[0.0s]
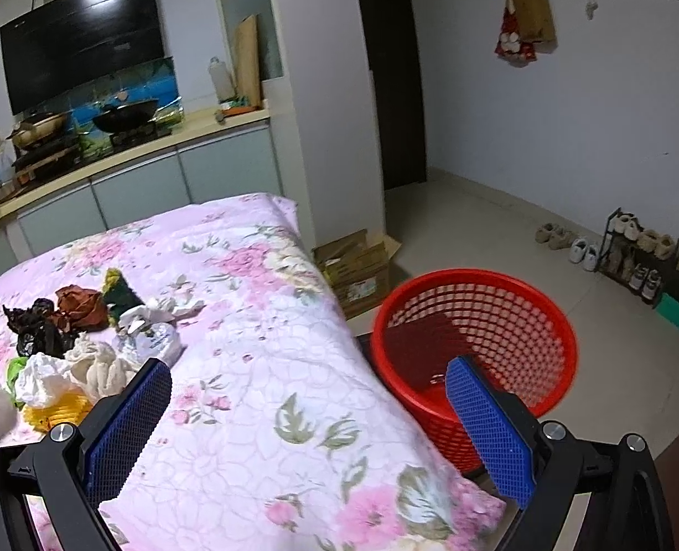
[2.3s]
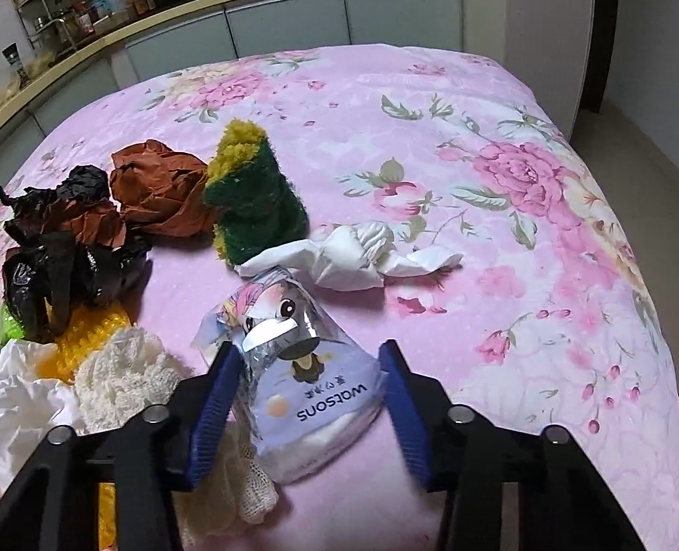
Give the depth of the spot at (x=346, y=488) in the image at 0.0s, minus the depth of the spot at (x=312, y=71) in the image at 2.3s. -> -5.1 in.
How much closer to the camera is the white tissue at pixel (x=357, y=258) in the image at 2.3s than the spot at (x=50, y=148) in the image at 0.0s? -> 31.7 in.
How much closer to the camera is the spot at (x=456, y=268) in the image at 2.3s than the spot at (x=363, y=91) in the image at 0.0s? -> 37.2 in.
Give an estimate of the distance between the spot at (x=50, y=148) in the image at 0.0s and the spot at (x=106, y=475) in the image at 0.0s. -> 59.7 in.
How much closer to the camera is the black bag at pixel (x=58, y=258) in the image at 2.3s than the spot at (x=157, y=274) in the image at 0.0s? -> 12.1 in.
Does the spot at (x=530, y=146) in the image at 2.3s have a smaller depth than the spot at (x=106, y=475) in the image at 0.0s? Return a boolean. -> False
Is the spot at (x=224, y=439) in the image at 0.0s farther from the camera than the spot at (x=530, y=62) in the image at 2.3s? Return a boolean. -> False
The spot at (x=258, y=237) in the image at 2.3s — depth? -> 5.9 in.
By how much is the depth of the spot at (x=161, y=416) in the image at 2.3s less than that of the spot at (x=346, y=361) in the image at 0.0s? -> 7.9 in.
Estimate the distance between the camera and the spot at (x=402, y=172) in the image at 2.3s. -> 7.7 in.
